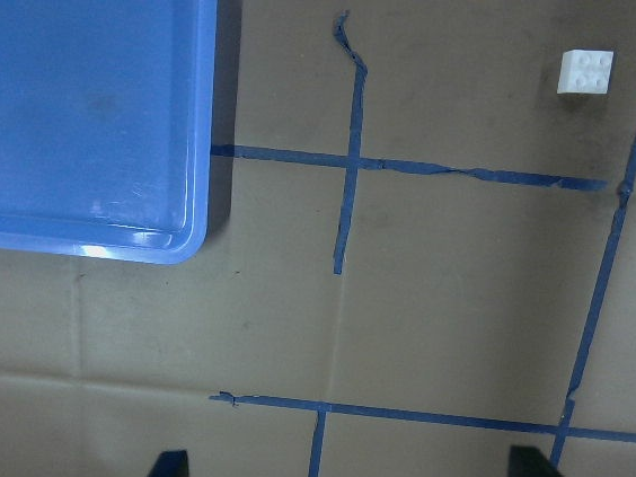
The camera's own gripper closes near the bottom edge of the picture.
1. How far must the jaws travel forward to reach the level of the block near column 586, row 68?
26.5 centimetres
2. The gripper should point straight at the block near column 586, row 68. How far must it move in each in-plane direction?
20.7 centimetres to the right and 19.3 centimetres up
